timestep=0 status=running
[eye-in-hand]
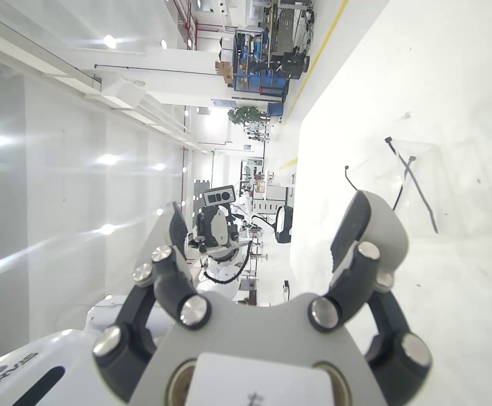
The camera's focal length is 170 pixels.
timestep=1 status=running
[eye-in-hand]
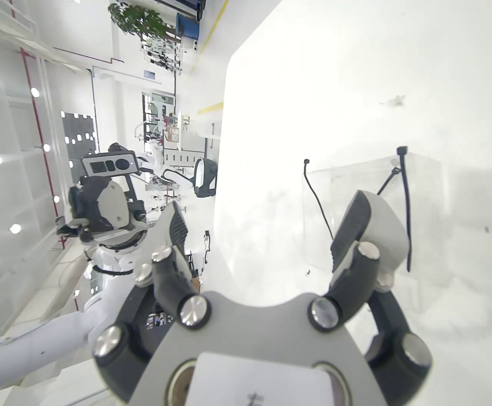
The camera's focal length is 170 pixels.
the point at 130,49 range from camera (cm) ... 481.4
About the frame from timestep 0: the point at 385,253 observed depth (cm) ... 7.4
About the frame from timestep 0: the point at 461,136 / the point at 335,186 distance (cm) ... 22.0
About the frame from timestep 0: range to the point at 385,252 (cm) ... 7.4
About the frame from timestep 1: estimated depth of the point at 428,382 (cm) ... 11.8
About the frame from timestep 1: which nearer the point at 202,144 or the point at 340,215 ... point at 340,215
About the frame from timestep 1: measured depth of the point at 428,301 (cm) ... 12.1
